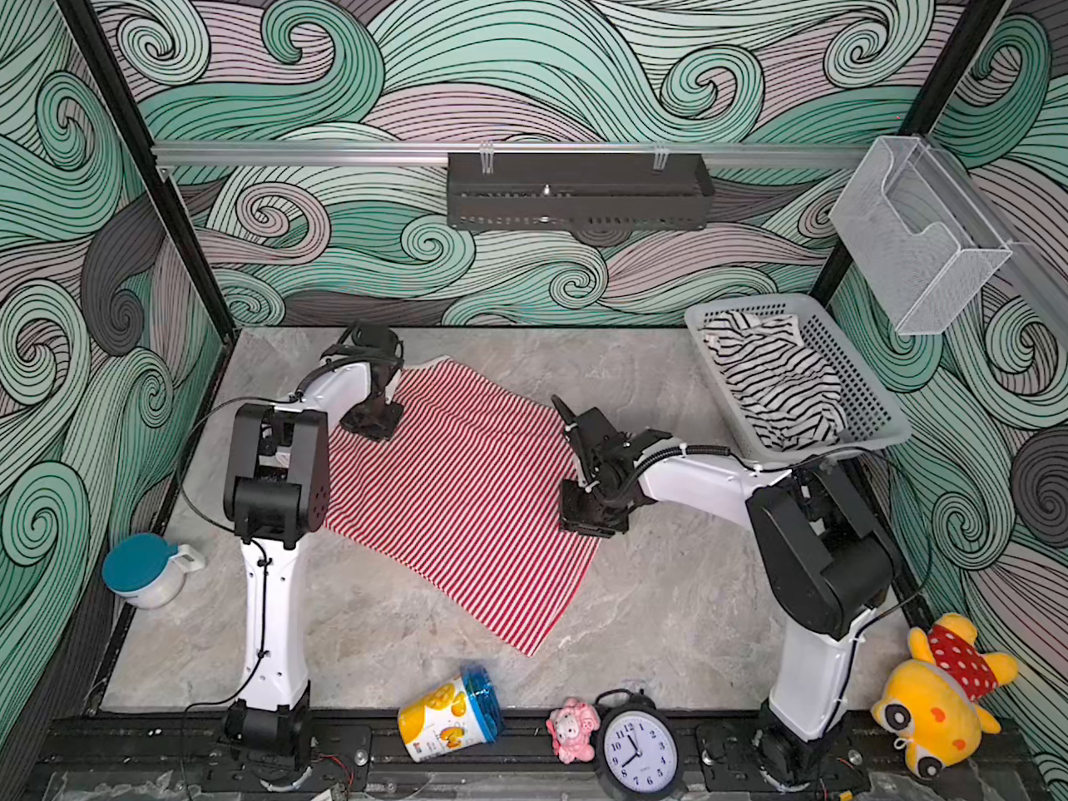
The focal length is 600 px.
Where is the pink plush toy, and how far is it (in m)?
(572, 728), 0.734 m
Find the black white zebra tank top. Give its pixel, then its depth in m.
(788, 393), 1.078 m
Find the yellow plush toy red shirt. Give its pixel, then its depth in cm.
(933, 705), 71.8 cm
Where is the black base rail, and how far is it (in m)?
(158, 753), 0.764 m
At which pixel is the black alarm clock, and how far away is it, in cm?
(640, 753), 73.1 cm
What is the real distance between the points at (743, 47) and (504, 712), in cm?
97.4
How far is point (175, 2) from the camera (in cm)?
81.8
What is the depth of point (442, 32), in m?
0.845
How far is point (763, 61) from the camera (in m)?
0.874
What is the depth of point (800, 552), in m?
0.498
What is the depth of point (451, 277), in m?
1.184
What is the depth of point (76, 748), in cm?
75.8
